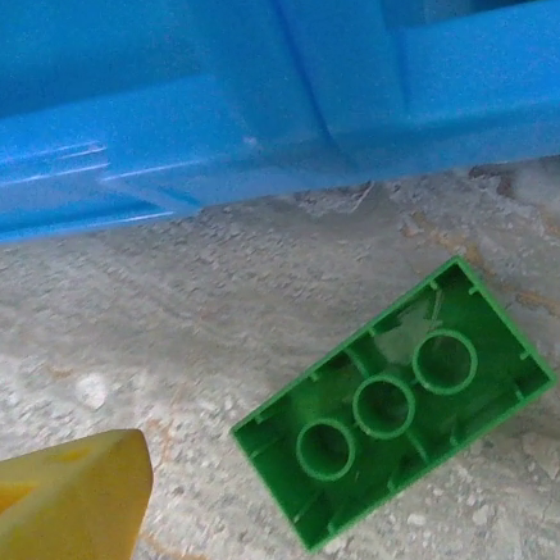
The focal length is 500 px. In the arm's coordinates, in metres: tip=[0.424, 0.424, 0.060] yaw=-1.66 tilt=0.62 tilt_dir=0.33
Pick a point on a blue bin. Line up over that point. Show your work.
Blue bin: pixel (286, 101)
Where the gripper would land: (377, 437)
Offset right in the picture: about 0.000 m
Offset up in the picture: about 0.054 m
Picture right, in the arm's axes = (cos(yaw), sin(yaw)) = (cos(-1.66), sin(-1.66)) = (-0.089, -0.996)
Picture up, in the arm's axes = (-sin(yaw), cos(yaw)) = (0.996, -0.089)
Move = offset right * picture right + offset up * picture up = 0.000 * (-0.089, -0.996) + 0.054 * (0.996, -0.089) = (0.054, -0.005) m
Goal = tip + move = (0.424, 0.424) + (0.054, -0.005) = (0.478, 0.419) m
Distance to move = sqrt(0.054^2 + (-0.005)^2) = 0.054 m
Lined up already (within 0.02 m)? 0.054 >= 0.02, so no
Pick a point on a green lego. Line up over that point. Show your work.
Green lego: pixel (440, 368)
Where the gripper would land: (377, 437)
Offset right in the picture: about 0.014 m
Offset up in the picture: about 0.014 m
Picture right, in the arm's axes = (cos(yaw), sin(yaw)) = (cos(-1.66), sin(-1.66)) = (-0.089, -0.996)
Picture up, in the arm's axes = (-sin(yaw), cos(yaw)) = (0.996, -0.089)
Move = offset right * picture right + offset up * picture up = 0.014 * (-0.089, -0.996) + 0.014 * (0.996, -0.089) = (0.013, -0.015) m
Goal = tip + move = (0.424, 0.424) + (0.013, -0.015) = (0.437, 0.409) m
Distance to move = sqrt(0.013^2 + (-0.015)^2) = 0.01985 m
Lined up already (within 0.02 m)? 0.01985 < 0.02, so yes
